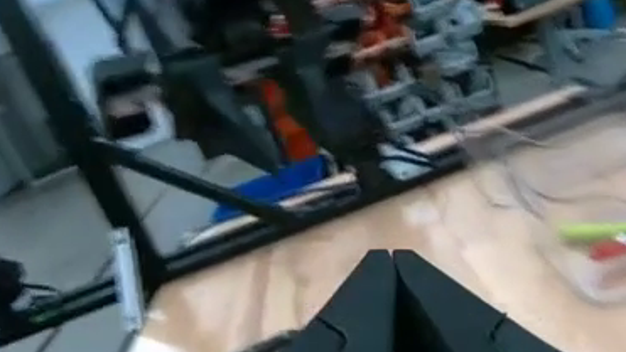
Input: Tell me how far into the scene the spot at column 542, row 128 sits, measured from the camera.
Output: Somewhere near 782 mm.
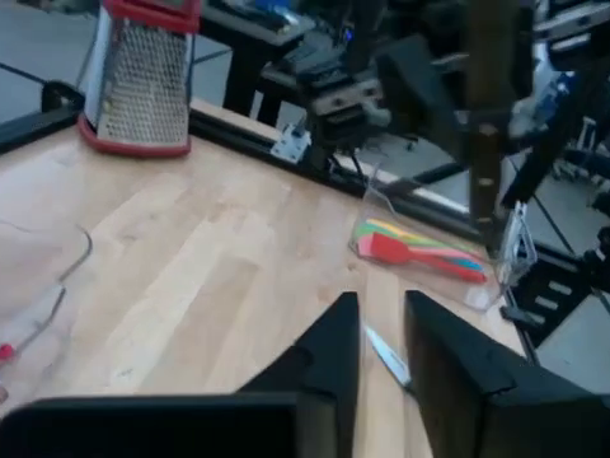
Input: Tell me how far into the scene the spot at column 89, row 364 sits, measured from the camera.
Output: Somewhere near 346 mm.
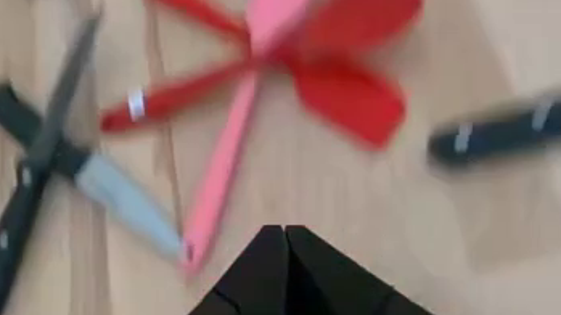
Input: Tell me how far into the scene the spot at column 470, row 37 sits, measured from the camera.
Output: Somewhere near 294 mm.
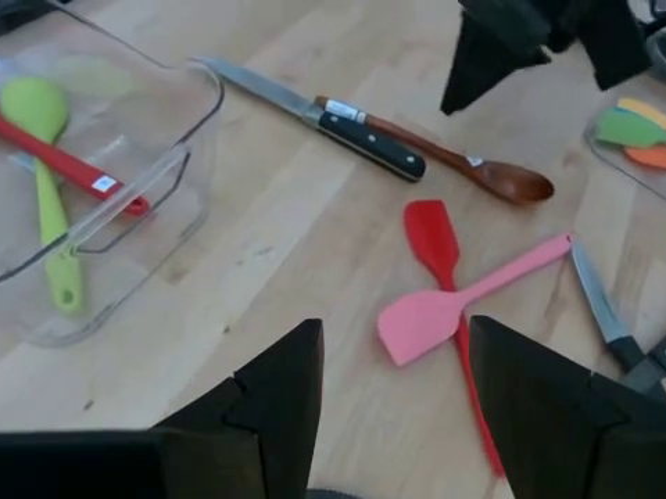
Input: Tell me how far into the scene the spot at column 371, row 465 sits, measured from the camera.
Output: Somewhere near 262 mm.
